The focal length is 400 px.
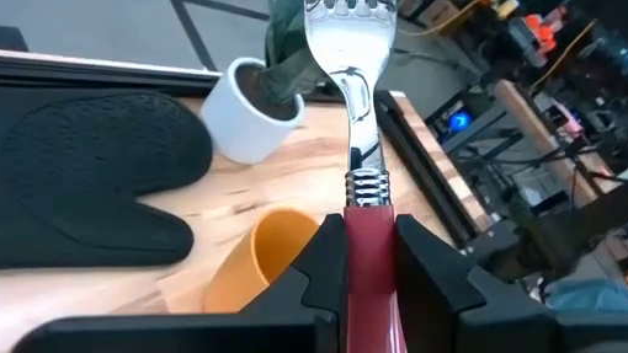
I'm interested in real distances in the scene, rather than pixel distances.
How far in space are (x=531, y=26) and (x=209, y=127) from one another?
4159 millimetres

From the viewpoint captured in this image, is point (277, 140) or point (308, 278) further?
point (277, 140)

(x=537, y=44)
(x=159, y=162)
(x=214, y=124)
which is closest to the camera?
(x=159, y=162)

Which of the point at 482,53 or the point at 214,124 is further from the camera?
the point at 482,53

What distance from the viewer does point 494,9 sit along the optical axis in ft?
12.465

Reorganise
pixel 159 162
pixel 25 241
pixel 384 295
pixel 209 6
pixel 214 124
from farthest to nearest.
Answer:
pixel 209 6, pixel 214 124, pixel 159 162, pixel 25 241, pixel 384 295

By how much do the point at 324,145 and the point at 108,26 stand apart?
1514 millimetres

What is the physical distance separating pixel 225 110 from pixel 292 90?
0.072m

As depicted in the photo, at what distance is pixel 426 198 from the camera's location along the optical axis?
68.2 cm

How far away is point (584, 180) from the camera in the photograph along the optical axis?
168.5cm

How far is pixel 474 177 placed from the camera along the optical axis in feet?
8.717

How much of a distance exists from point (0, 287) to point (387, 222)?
0.275 metres

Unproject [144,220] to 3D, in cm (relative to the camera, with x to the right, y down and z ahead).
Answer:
(-13.7, 3.6, 33.0)

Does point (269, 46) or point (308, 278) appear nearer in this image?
point (308, 278)

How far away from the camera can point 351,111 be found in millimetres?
107

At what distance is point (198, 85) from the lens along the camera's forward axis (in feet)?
1.484

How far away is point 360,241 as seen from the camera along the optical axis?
0.101m

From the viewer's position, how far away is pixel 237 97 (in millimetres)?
397

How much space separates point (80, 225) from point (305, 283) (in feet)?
0.929

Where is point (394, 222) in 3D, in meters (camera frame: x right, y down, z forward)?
(0.021, 0.012, 0.101)

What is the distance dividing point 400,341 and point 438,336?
0.035 metres

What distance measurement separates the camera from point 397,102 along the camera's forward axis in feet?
2.599

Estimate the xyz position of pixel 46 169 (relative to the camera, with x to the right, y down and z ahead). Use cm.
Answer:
(-19.8, -0.6, 30.2)
